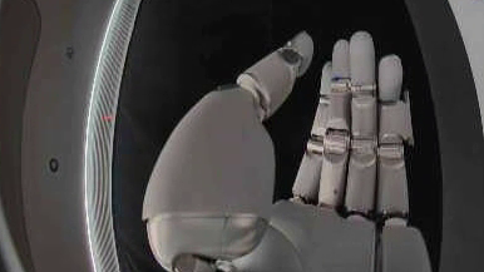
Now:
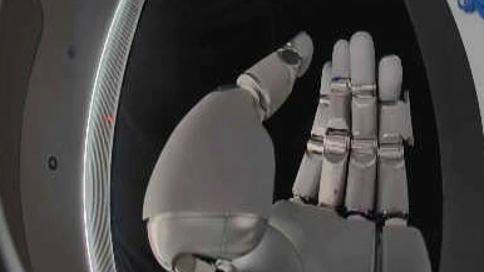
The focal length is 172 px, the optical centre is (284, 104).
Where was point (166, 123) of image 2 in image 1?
[165, 120]
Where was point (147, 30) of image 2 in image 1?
[144, 29]
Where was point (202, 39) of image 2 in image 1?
[200, 34]
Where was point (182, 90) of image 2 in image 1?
[181, 86]
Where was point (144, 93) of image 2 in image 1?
[143, 91]
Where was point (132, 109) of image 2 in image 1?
[131, 108]
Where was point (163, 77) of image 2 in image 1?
[162, 74]
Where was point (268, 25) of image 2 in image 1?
[266, 18]
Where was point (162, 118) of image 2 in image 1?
[161, 115]
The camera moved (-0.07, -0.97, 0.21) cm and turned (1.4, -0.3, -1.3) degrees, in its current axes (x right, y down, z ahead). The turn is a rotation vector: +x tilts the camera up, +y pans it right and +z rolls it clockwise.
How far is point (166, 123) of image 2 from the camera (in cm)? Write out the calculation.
Same point in image 1: (165, 120)
Lens distortion: too large to triangulate
Depth: about 83.7 cm
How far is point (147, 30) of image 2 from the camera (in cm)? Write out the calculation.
Same point in image 1: (144, 29)
Lens distortion: too large to triangulate
Depth: about 112.5 cm
